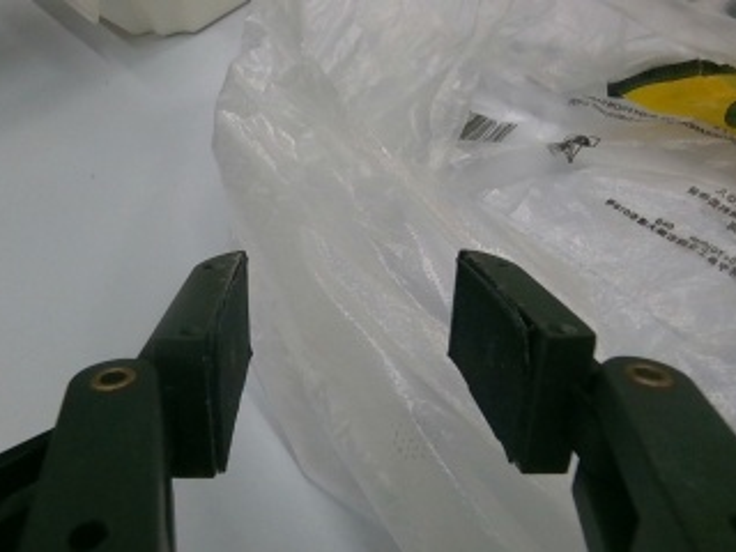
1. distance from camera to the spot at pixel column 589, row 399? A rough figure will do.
Around 0.08 m
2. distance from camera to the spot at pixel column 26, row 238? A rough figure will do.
Around 0.23 m
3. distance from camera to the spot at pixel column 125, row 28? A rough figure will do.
Around 0.31 m
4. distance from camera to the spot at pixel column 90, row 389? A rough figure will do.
Around 0.06 m
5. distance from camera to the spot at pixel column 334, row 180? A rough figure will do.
Around 0.19 m
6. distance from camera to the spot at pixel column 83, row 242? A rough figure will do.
Around 0.22 m
